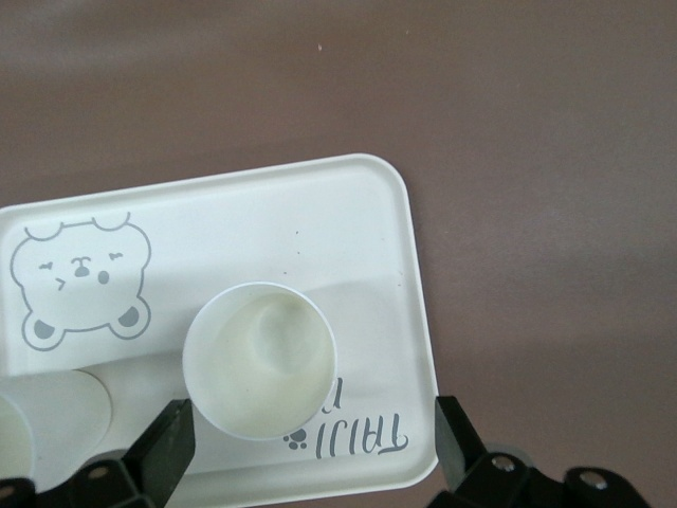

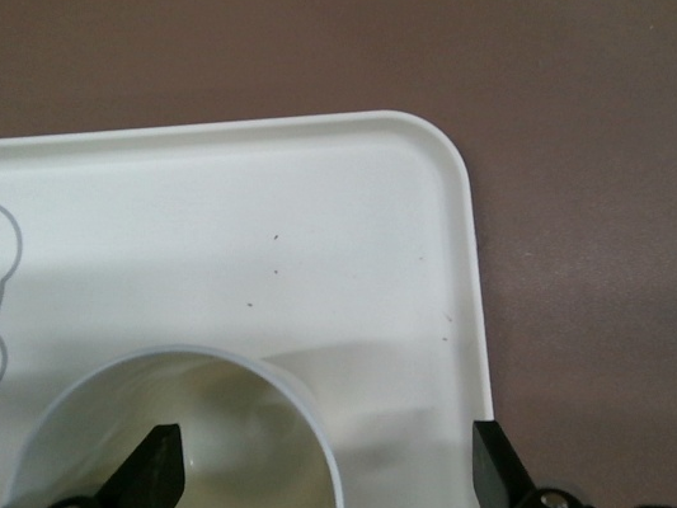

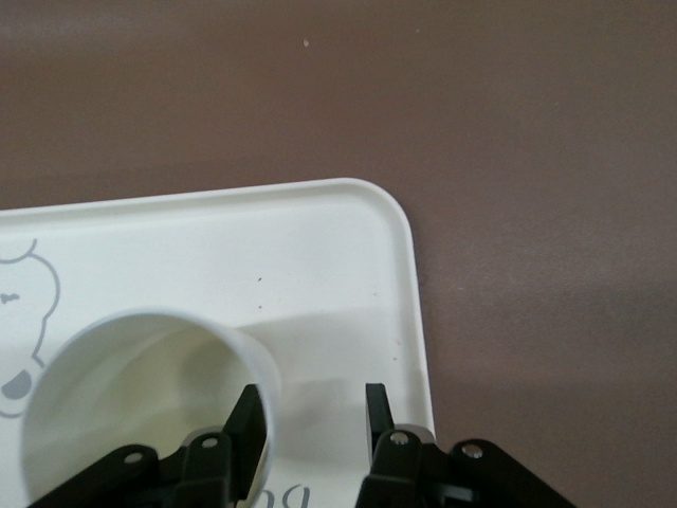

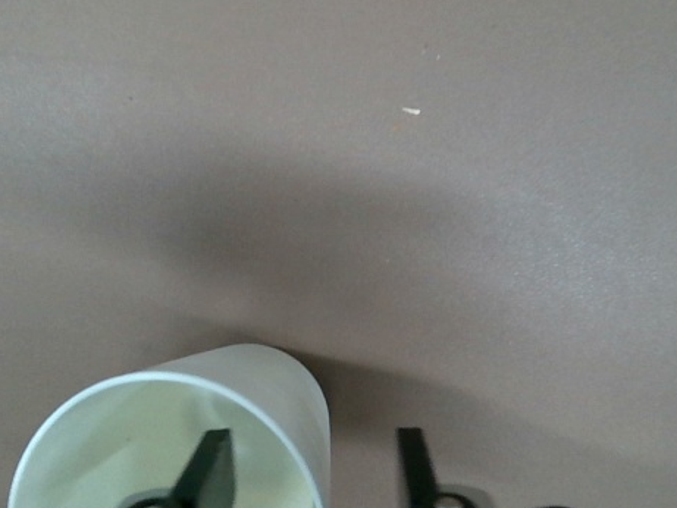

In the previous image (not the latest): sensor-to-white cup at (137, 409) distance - 18.1 cm
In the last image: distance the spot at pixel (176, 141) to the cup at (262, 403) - 11.3 cm
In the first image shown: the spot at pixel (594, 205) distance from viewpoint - 28.4 cm
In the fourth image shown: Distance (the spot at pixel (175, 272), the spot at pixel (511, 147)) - 12.9 cm
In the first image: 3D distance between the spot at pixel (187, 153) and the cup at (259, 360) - 15.9 cm
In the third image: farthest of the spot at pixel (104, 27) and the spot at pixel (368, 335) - the spot at pixel (104, 27)
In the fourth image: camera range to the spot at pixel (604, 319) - 19.3 cm
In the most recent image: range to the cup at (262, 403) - 13.6 cm
